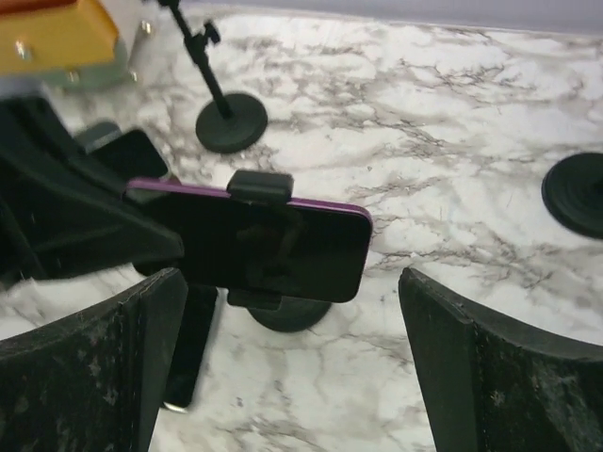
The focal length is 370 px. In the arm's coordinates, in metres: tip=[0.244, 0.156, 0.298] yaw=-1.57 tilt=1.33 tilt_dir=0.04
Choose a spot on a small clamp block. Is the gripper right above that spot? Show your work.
Small clamp block: at (248, 185)
Spot straight below the gripper: (340, 362)
Offset right in the image ≈ -0.027 m
Offset up in the image ≈ 0.060 m
Image right, in the arm's axes = (cos(yaw), sin(yaw)) = (cos(-1.57), sin(-1.57)) = (0.001, -1.000)
Image up, in the arm's axes = (-sin(yaw), cos(yaw)) = (1.000, 0.001)
Move = offset right × image right + offset up × image up = -0.027 × (0.001, -1.000) + 0.060 × (1.000, 0.001) = (0.060, 0.027) m
Target = tip + move = (0.244, 0.156) + (0.060, 0.027) = (0.304, 0.183) m
Length of the move = √(0.060² + 0.027²) = 0.066 m
Lined up (within 0.02 m)? 0.066 ≥ 0.02, so no
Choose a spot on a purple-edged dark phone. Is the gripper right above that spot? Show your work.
Purple-edged dark phone: at (302, 249)
Spot straight below the gripper: (340, 362)
Offset right in the image ≈ -0.003 m
Offset up in the image ≈ 0.037 m
Image right, in the arm's axes = (cos(yaw), sin(yaw)) = (cos(-1.57), sin(-1.57)) = (0.001, -1.000)
Image up, in the arm's axes = (-sin(yaw), cos(yaw)) = (1.000, 0.001)
Move = offset right × image right + offset up × image up = -0.003 × (0.001, -1.000) + 0.037 × (1.000, 0.001) = (0.037, 0.003) m
Target = tip + move = (0.244, 0.156) + (0.037, 0.003) = (0.281, 0.159) m
Length of the move = √(0.037² + 0.003²) = 0.037 m
Lined up (within 0.02 m)? 0.037 ≥ 0.02, so no
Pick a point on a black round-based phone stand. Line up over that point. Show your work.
Black round-based phone stand: at (572, 185)
Spot straight below the gripper: (340, 362)
Offset right in the image ≈ 0.283 m
Offset up in the image ≈ 0.184 m
Image right, in the arm's axes = (cos(yaw), sin(yaw)) = (cos(-1.57), sin(-1.57)) = (0.001, -1.000)
Image up, in the arm's axes = (-sin(yaw), cos(yaw)) = (1.000, 0.001)
Move = offset right × image right + offset up × image up = 0.283 × (0.001, -1.000) + 0.184 × (1.000, 0.001) = (0.184, -0.283) m
Target = tip + move = (0.244, 0.156) + (0.184, -0.283) = (0.428, -0.127) m
Length of the move = √(0.184² + (-0.283)²) = 0.338 m
Lined up before the move (within 0.02 m)? 0.338 ≥ 0.02, so no
